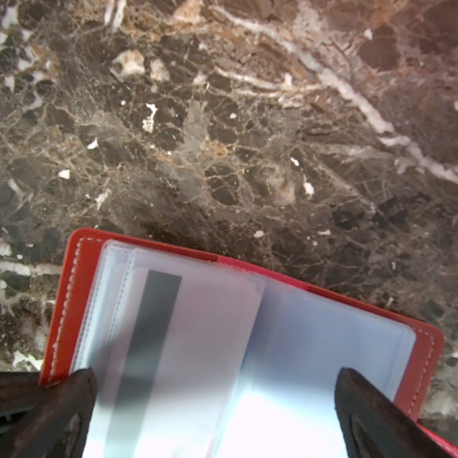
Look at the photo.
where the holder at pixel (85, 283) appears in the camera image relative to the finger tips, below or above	above
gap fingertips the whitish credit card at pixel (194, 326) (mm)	19
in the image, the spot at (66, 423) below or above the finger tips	below
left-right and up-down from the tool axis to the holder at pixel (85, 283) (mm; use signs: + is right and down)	-46, -31
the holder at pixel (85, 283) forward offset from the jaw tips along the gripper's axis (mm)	13
